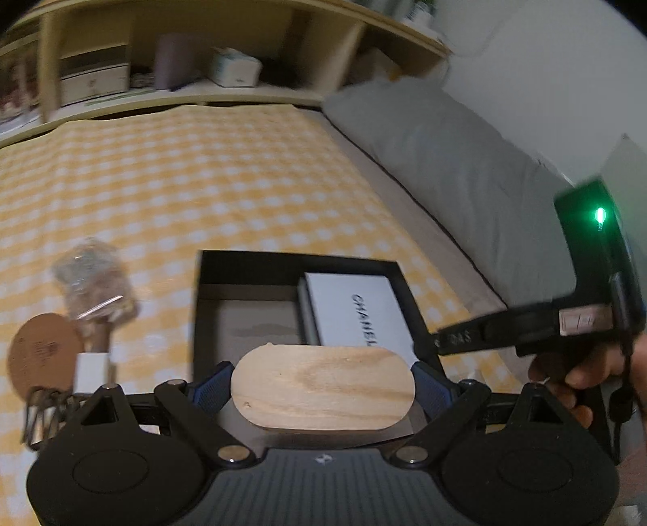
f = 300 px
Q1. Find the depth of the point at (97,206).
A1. 30.9 cm.

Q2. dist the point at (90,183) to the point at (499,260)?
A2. 64.7 cm.

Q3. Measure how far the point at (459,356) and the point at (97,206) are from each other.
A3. 51.2 cm.

